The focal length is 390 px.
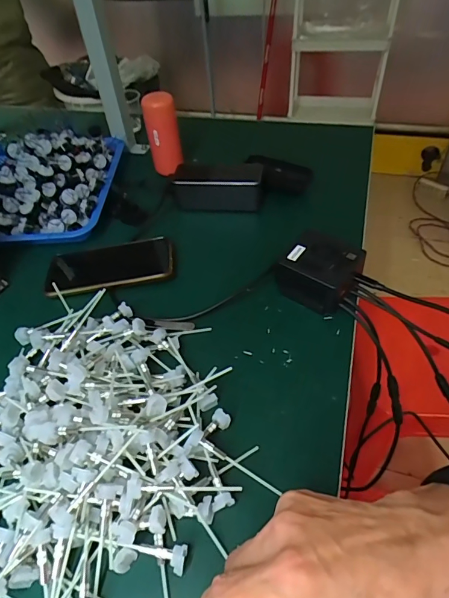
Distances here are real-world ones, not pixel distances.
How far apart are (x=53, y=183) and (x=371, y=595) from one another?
0.588 m

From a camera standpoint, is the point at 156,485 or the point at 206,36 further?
the point at 206,36

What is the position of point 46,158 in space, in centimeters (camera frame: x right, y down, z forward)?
(-26.6, -21.1, 58.9)

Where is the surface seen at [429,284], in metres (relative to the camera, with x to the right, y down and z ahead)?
(0.837, -0.058, 1.618)

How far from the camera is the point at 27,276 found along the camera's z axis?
0.525m

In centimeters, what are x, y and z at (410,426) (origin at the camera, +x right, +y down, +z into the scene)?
(32.2, 22.1, 68.2)

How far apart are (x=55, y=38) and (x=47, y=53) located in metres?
0.140

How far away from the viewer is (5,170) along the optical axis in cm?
56.6

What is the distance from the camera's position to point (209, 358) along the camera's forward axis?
0.411 metres

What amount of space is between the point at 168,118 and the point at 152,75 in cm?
142.4

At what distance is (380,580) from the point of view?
193 mm

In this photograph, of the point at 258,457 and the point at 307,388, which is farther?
the point at 307,388

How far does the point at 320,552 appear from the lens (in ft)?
0.644

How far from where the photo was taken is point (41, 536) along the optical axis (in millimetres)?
288

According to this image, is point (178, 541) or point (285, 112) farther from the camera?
point (285, 112)

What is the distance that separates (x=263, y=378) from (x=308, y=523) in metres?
0.194

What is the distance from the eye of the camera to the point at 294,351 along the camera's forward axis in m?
0.420

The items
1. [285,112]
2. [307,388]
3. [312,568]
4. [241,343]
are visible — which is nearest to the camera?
[312,568]

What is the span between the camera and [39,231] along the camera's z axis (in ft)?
1.863

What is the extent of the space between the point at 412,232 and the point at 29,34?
7.080 ft

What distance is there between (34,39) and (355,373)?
2.278m

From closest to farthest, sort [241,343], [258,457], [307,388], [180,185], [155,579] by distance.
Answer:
[155,579], [258,457], [307,388], [241,343], [180,185]

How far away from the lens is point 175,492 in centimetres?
30.1
